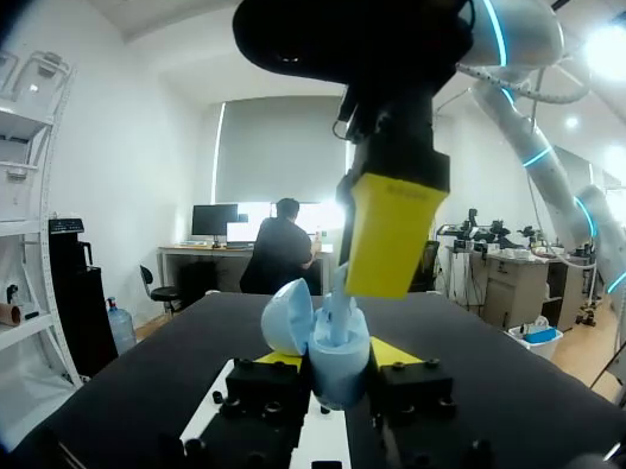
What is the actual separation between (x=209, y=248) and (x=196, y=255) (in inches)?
25.61

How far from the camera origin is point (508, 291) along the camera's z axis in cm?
133.0

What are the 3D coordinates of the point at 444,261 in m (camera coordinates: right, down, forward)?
(1.450, 0.295, 2.477)

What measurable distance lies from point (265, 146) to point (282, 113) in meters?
0.460

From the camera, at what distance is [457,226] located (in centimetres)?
211.8

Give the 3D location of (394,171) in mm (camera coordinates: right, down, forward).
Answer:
(22, -17, 63)

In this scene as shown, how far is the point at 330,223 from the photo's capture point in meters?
2.686

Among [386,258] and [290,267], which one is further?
[290,267]

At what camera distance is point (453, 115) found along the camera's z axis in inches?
103.56

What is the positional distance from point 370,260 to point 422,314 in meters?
0.516

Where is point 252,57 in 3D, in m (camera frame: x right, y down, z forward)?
(-0.036, -0.096, 0.109)

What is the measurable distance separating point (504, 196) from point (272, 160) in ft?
9.868

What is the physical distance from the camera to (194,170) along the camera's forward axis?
2758 mm

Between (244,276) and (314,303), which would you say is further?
(244,276)

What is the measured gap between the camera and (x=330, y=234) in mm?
2682

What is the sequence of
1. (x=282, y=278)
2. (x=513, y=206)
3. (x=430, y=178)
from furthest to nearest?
(x=513, y=206), (x=282, y=278), (x=430, y=178)

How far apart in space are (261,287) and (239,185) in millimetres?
1446

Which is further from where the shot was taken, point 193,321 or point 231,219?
point 231,219

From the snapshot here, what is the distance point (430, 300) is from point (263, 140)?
267.4 cm

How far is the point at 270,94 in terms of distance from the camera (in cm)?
265.2

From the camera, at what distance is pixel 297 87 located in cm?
250.8

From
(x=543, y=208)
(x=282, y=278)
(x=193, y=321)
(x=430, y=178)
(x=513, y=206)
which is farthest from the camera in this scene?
(x=513, y=206)

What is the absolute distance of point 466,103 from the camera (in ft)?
8.089
